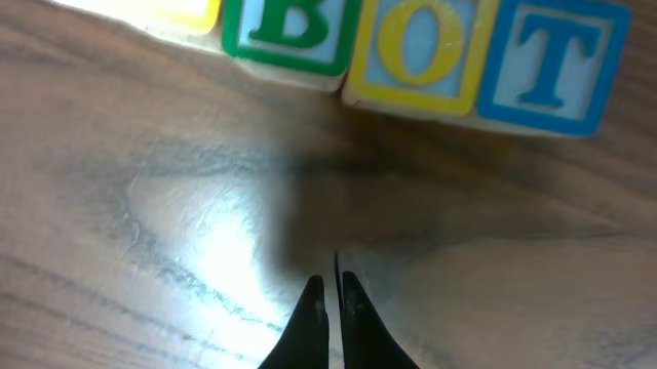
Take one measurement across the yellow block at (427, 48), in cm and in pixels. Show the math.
Real size: about 3.0 cm
Edges: (358, 35), (484, 60)
Size in the image = sqrt((484 - 358)^2 + (60 - 35)^2) = 128 px
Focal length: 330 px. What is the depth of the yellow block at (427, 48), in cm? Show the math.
Depth = focal length * real size / size in the image = 330 * 3.0 / 128 = 7.7 cm
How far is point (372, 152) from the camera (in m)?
0.110
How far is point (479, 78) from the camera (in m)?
0.077
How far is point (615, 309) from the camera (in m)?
0.118
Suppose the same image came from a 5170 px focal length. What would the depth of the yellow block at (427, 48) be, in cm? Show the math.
Depth = focal length * real size / size in the image = 5170 * 3.0 / 128 = 121.2 cm
